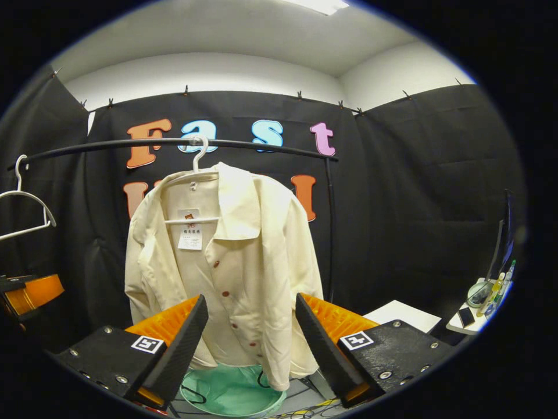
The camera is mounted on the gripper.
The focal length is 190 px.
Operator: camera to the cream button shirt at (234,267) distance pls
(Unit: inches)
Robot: 13.3 inches.
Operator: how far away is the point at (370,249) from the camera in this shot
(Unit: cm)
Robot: 145.5 centimeters.
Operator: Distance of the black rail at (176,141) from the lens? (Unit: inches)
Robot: 12.7 inches.
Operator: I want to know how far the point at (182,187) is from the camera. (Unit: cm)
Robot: 36.2 centimeters.
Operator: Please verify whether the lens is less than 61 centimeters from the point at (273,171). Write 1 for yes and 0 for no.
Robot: 0
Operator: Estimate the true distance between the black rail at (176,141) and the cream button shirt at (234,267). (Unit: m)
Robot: 0.321 meters.
